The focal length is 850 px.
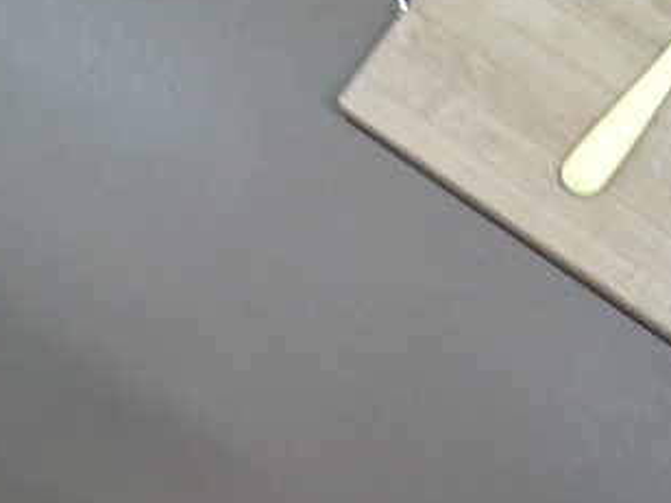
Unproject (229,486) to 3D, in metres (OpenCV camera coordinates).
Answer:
(-0.059, 0.130, 0.457)

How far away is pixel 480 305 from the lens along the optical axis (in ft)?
1.51

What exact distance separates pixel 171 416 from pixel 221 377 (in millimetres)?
36

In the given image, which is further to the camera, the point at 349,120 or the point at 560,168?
the point at 349,120

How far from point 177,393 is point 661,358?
26.4 cm

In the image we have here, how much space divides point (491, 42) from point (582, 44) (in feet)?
0.16

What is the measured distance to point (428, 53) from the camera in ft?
1.53

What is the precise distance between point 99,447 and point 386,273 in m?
0.19

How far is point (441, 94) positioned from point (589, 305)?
138 mm

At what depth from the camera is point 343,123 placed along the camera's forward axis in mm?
483

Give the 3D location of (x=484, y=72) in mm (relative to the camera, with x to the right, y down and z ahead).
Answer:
(79, -94, 462)

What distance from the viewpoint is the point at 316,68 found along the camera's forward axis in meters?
0.49

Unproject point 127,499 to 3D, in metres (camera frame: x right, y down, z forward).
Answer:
(-0.117, 0.139, 0.461)

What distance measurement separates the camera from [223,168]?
19.13 inches

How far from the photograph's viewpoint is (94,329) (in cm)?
47.9

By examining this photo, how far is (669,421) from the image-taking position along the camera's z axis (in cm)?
44.0

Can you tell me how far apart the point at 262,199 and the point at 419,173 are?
8.9 cm

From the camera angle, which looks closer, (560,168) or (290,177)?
(560,168)

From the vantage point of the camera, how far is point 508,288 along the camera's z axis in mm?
459

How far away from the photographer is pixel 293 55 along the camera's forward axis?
1.615ft
